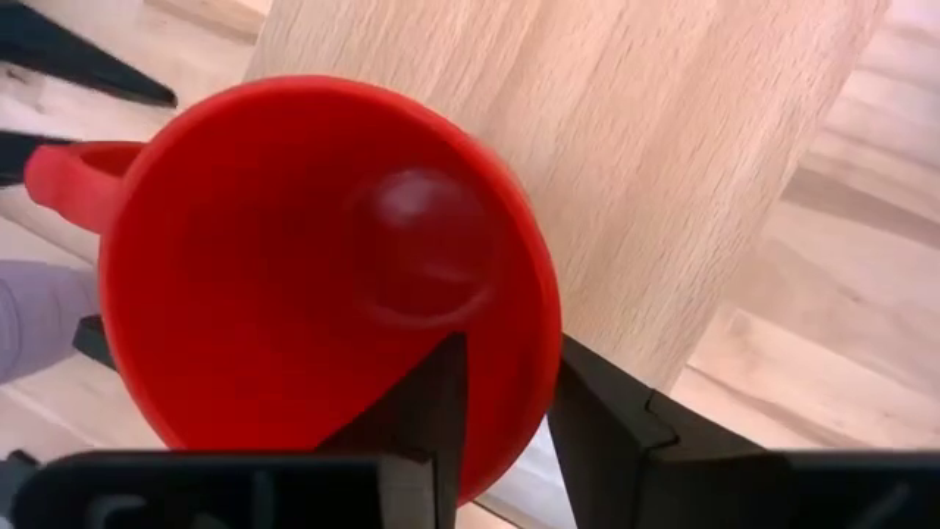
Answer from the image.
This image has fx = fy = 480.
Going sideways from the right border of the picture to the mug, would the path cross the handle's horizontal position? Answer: no
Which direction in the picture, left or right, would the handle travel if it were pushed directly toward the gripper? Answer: right
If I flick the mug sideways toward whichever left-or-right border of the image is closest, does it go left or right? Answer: left
